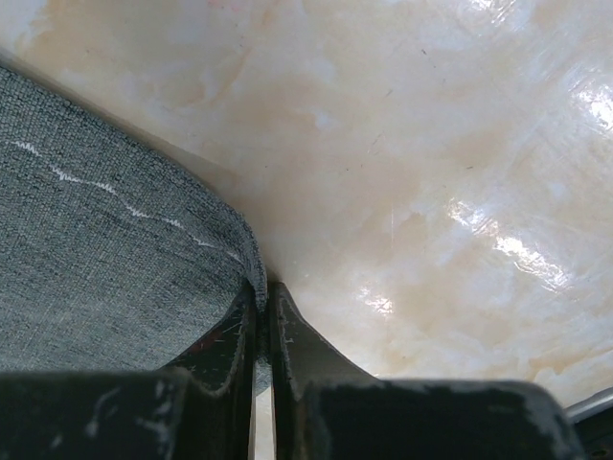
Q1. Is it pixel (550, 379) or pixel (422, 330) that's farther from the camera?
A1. pixel (550, 379)

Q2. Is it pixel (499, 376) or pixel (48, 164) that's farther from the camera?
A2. pixel (499, 376)

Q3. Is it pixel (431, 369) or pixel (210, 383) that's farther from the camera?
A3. pixel (431, 369)

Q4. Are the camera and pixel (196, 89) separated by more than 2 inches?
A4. yep

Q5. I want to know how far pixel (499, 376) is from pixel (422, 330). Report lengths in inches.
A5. 2.1 inches

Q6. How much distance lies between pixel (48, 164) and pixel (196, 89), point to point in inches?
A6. 2.0 inches

